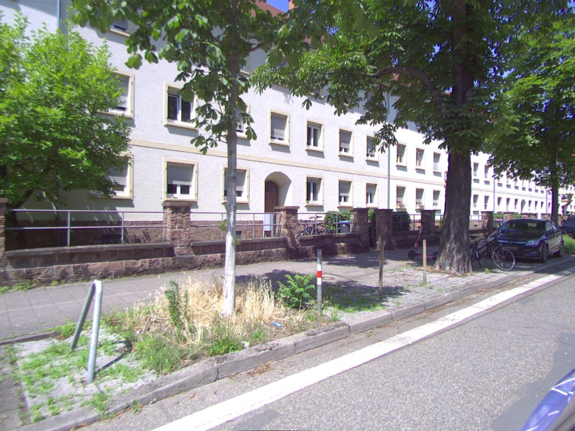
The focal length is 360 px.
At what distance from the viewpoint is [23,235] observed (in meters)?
9.86

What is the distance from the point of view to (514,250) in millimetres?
10236

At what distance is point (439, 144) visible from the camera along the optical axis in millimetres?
8420

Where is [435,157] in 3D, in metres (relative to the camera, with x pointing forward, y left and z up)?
(29.72, -12.12, 4.60)

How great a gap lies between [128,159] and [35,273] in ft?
25.2

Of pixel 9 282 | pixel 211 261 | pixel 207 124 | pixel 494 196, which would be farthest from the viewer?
pixel 494 196

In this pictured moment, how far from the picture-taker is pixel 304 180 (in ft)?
64.3

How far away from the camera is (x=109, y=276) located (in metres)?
7.35

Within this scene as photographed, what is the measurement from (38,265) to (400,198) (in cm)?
2372

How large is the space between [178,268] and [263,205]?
9.57 m

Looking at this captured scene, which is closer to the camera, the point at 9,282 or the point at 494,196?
the point at 9,282

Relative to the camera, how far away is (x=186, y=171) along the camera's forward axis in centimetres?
1514

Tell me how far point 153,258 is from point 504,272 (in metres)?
8.21

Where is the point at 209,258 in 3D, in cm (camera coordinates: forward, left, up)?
(893, 196, -103)

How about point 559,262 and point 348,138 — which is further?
point 348,138

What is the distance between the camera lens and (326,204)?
20858 mm

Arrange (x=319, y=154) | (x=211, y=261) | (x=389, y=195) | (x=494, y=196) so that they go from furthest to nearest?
(x=494, y=196) > (x=389, y=195) > (x=319, y=154) > (x=211, y=261)

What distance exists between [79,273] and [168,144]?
8432 millimetres

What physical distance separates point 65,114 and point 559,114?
1891 centimetres

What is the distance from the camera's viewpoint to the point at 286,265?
9.36m

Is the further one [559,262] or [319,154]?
[319,154]

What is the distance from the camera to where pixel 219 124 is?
180 inches

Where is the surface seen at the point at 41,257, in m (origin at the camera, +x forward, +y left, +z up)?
(6.63, 4.68, -0.77)
